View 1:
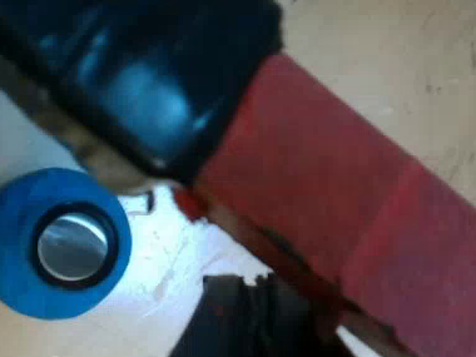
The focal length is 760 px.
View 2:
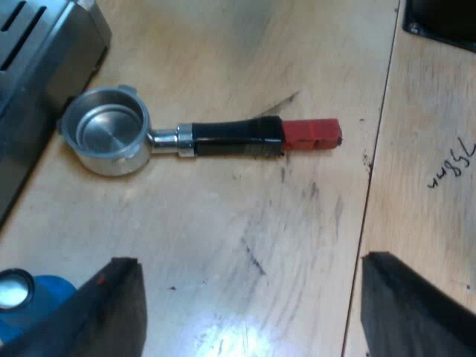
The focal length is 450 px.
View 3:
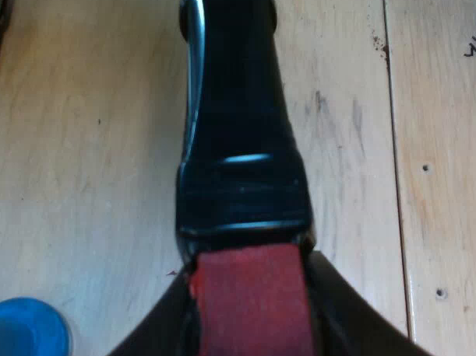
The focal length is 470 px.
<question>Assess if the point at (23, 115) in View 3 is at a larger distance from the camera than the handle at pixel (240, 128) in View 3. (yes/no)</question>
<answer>Yes.</answer>
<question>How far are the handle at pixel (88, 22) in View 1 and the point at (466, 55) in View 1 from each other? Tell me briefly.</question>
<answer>Best guess: 27.7 centimeters.</answer>
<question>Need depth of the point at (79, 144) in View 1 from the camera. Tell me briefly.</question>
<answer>Its depth is about 9.0 centimeters.</answer>
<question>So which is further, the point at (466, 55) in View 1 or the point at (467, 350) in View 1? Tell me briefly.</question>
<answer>I'd go with the point at (466, 55) in View 1.</answer>
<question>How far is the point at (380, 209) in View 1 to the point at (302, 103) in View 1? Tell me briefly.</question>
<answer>Roughly 1.6 centimeters.</answer>
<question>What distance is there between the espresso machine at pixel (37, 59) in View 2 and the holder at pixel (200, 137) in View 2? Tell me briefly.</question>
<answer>approx 12.5 centimeters</answer>
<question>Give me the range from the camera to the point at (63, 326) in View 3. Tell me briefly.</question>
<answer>Close to 23.4 centimeters.</answer>
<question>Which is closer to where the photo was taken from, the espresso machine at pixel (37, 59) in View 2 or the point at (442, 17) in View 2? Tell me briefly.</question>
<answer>Should be the espresso machine at pixel (37, 59) in View 2.</answer>
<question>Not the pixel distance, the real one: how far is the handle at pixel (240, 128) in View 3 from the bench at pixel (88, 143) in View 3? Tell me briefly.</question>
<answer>I get 19.6 centimeters.</answer>
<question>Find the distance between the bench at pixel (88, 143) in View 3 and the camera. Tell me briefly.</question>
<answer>It's 28.1 centimeters away.</answer>
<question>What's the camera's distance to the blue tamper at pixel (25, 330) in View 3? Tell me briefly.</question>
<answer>Roughly 21.9 centimeters.</answer>
